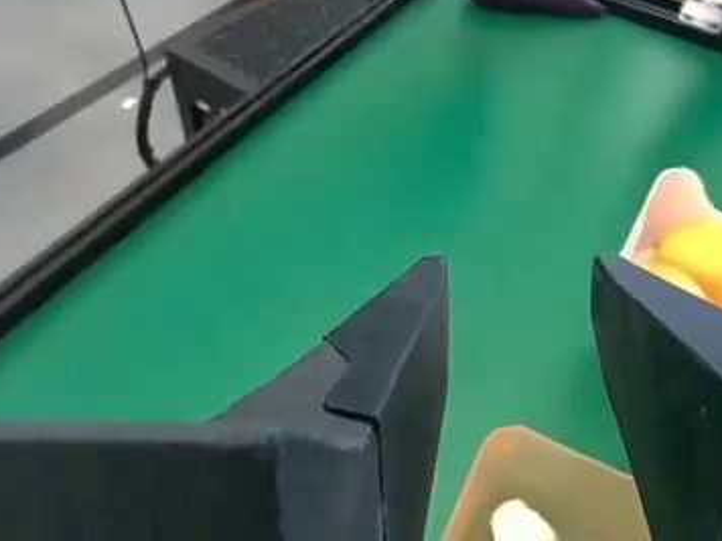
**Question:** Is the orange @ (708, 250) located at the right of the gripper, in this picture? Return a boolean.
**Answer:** True

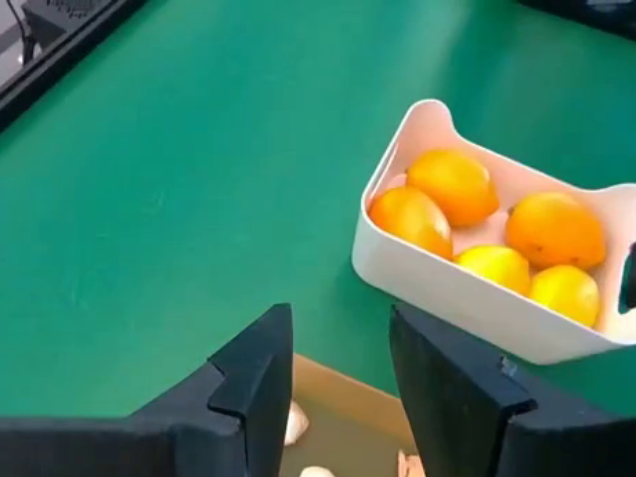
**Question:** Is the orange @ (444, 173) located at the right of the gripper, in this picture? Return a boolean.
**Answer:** True

